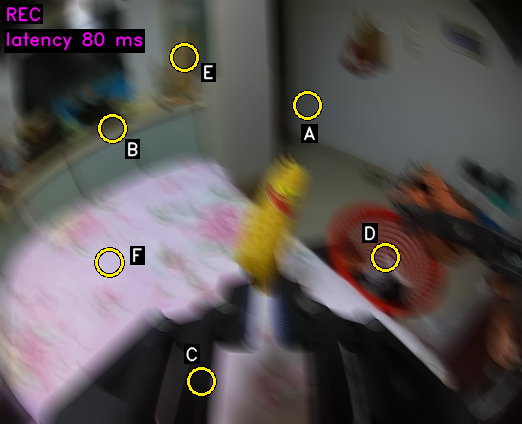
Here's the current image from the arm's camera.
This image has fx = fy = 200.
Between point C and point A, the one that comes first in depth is point C.
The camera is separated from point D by thirty-one centimetres.
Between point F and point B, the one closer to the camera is point F.
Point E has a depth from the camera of seventy-seven centimetres.
